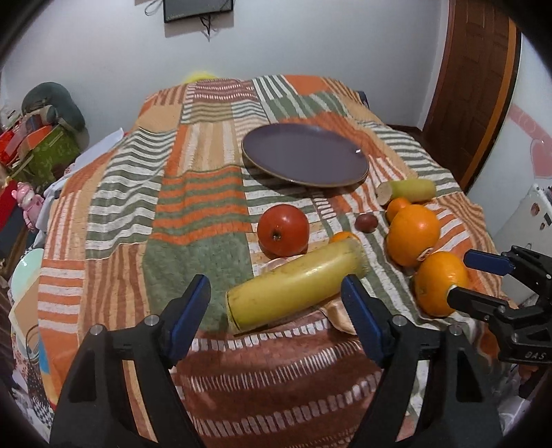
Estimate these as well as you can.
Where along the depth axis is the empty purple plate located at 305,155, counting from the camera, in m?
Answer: 0.312
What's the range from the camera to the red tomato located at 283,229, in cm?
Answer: 18.0
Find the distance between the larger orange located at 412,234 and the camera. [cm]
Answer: 17.3
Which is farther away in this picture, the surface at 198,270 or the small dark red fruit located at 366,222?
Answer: small dark red fruit located at 366,222
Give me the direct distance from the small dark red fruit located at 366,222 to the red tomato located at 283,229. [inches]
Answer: 3.9
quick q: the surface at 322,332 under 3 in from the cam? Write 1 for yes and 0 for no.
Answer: 0
